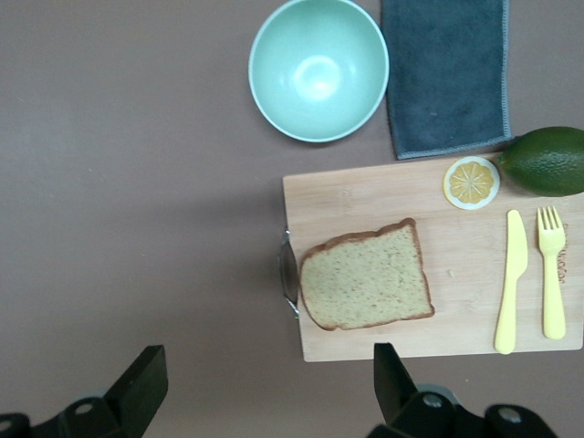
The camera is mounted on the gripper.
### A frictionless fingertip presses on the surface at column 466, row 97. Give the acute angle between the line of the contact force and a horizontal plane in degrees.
Around 88 degrees.

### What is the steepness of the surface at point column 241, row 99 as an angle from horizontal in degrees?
Around 0 degrees.

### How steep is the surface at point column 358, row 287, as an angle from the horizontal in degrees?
Around 1 degree.

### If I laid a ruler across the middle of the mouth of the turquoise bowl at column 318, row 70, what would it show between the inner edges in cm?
Around 12.6 centimetres.

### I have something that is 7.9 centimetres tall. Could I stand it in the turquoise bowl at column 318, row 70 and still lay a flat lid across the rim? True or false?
False.

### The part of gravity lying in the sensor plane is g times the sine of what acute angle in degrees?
Around 13 degrees.

